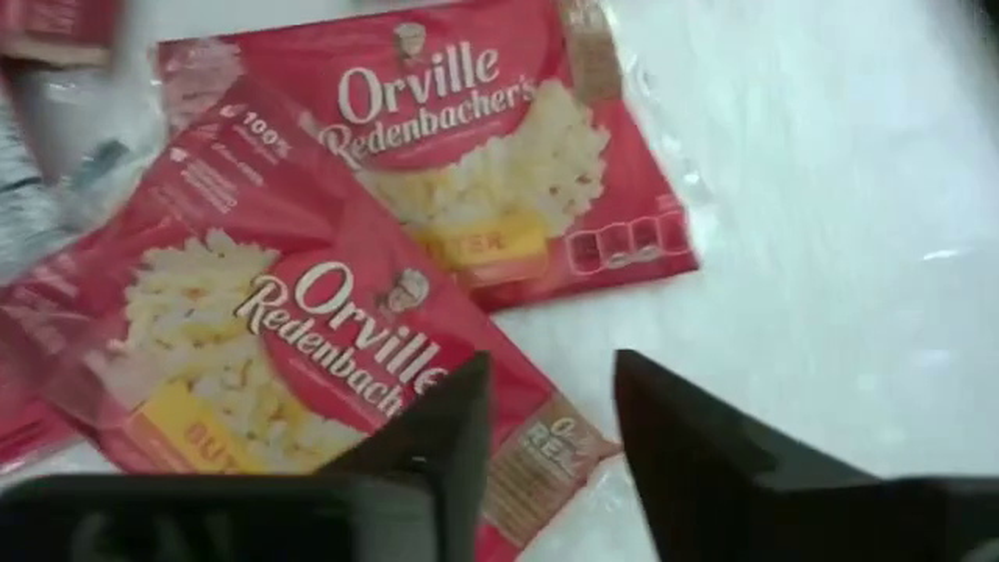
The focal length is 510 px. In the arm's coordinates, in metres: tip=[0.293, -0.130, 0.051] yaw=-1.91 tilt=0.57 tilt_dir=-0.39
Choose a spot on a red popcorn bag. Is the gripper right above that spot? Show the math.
Red popcorn bag: at (56, 30)
Spot straight below the gripper: (535, 374)
Gap right in the image ≈ -0.158 m
Gap up in the image ≈ 0.111 m
Image right, in the arm's axes = (cos(yaw), sin(yaw)) = (cos(-1.91), sin(-1.91)) = (-0.333, -0.943)
Image up, in the arm's axes = (-sin(yaw), cos(yaw)) = (0.943, -0.333)
Move = gap right * image right + gap up * image up = -0.158 * (-0.333, -0.943) + 0.111 * (0.943, -0.333) = (0.157, 0.112) m
Goal = tip + move = (0.293, -0.130) + (0.157, 0.112) = (0.450, -0.018) m
Length of the move = sqrt(0.157^2 + 0.112^2) = 0.193 m
Lined up (within 0.02 m)? 0.193 >= 0.02, so no
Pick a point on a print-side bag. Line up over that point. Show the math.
Print-side bag: at (459, 94)
Spot straight below the gripper: (535, 374)
Gap right in the image ≈ -0.024 m
Gap up in the image ≈ 0.085 m
Image right, in the arm's axes = (cos(yaw), sin(yaw)) = (cos(-1.91), sin(-1.91)) = (-0.333, -0.943)
Image up, in the arm's axes = (-sin(yaw), cos(yaw)) = (0.943, -0.333)
Move = gap right * image right + gap up * image up = -0.024 * (-0.333, -0.943) + 0.085 * (0.943, -0.333) = (0.088, -0.006) m
Goal = tip + move = (0.293, -0.130) + (0.088, -0.006) = (0.381, -0.136) m
Length of the move = sqrt(0.088^2 + (-0.006)^2) = 0.088 m
Lined up to begin with (within 0.02 m)? 0.088 >= 0.02, so no
